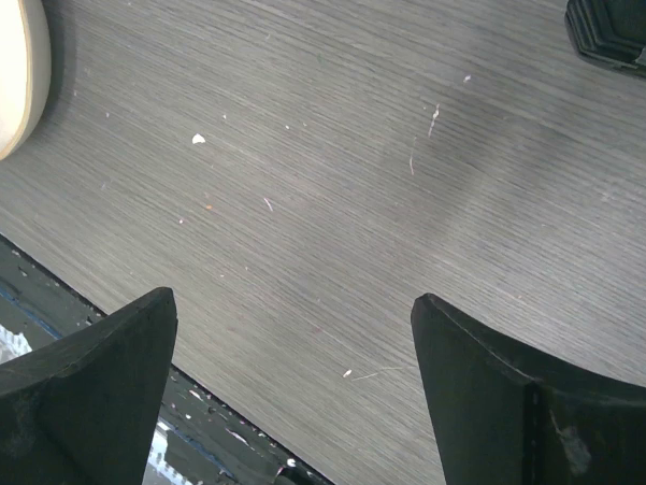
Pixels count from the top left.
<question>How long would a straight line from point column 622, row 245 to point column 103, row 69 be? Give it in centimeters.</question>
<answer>About 33.7 cm.</answer>
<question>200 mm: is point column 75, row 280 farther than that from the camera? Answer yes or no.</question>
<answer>Yes.</answer>
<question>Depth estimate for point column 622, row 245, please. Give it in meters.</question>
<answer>About 0.225 m.</answer>
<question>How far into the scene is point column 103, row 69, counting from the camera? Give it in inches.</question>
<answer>About 12.7 in.</answer>
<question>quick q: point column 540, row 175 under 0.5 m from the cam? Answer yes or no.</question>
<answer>Yes.</answer>
